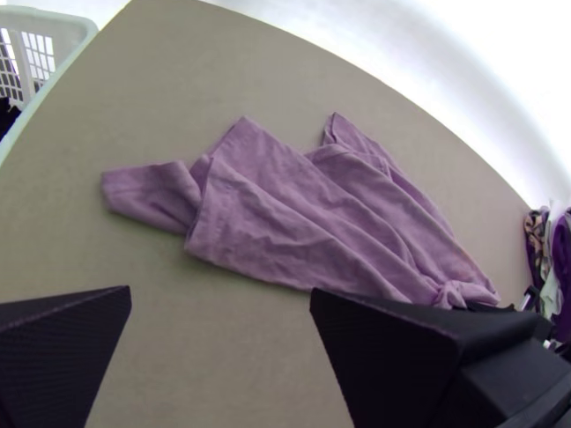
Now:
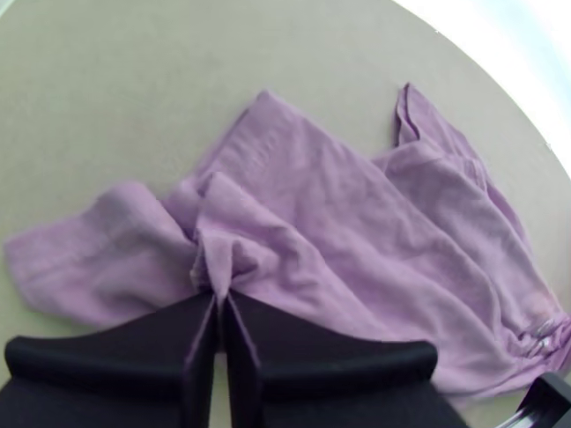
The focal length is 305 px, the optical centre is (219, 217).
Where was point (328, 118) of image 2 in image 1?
[279, 132]
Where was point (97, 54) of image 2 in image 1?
[151, 88]
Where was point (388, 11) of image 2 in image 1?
[332, 66]
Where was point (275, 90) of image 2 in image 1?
[249, 115]
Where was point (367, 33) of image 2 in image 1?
[312, 82]
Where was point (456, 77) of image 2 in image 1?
[381, 107]
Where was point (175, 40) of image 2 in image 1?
[196, 85]
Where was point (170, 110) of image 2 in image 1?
[193, 122]
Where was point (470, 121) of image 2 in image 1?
[387, 136]
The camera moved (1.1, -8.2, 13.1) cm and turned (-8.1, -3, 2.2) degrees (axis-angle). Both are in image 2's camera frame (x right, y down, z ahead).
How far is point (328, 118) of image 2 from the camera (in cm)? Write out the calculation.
Match in image 1: (279, 132)
Lens distortion: too large to triangulate
Estimated depth ≈ 17.3 cm
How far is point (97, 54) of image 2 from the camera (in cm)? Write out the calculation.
Match in image 1: (151, 88)
Lens distortion: too large to triangulate
Estimated depth ≈ 15.9 cm
